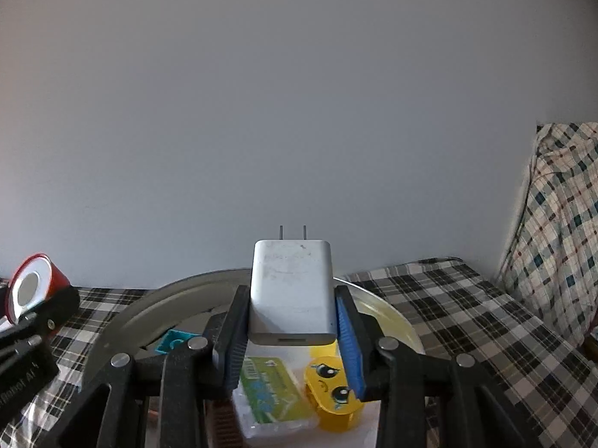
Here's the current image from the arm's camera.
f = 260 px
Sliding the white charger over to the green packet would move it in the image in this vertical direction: down.
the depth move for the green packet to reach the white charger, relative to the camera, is closer
